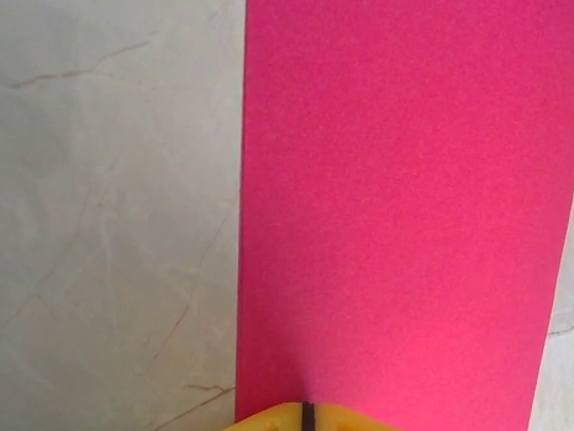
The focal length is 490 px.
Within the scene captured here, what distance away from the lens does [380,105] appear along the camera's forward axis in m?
0.087

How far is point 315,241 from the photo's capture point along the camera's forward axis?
8.5 cm

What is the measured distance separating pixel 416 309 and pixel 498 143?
4.1 cm

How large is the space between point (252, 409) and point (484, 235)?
0.217 ft

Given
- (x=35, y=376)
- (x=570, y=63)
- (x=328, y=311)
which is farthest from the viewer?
(x=570, y=63)

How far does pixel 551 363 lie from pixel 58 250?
0.145m

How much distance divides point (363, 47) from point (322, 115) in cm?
1.4

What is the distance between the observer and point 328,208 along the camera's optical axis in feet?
0.280

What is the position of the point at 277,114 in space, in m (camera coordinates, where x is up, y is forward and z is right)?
(0.016, 0.076, -0.001)

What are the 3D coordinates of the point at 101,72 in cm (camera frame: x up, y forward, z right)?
(1.8, 6.2, -2.3)

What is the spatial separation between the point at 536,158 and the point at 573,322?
0.211 ft

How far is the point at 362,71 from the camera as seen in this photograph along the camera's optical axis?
0.083 metres

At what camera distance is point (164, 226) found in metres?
0.070

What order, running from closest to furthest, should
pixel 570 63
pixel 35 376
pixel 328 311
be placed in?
pixel 35 376, pixel 328 311, pixel 570 63

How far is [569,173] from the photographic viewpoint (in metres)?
0.127

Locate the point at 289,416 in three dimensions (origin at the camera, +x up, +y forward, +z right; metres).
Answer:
(-0.034, 0.081, 0.000)

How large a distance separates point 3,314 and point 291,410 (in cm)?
4.8

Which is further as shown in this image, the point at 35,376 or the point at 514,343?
the point at 514,343

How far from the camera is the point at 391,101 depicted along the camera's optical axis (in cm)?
8.8

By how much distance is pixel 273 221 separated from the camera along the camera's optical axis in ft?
0.261

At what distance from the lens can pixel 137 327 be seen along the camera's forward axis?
0.071 meters

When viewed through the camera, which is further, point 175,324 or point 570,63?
point 570,63
